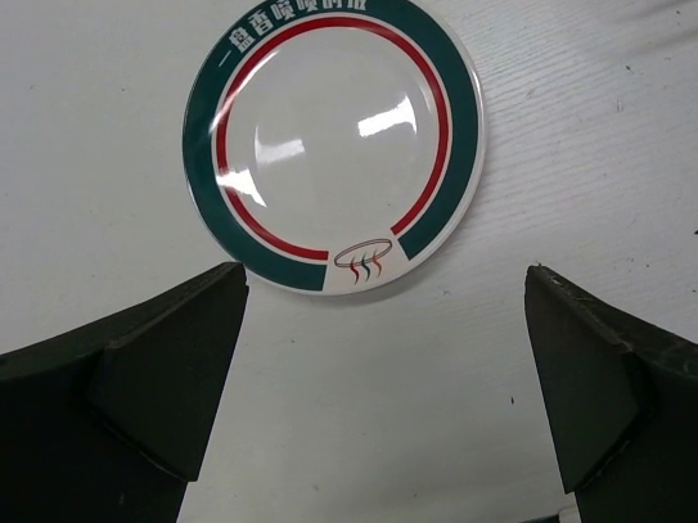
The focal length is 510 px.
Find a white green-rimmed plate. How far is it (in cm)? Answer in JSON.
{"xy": [334, 138], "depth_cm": 30.0}
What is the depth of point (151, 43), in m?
0.34
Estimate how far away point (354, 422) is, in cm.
29.7
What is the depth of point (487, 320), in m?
0.29
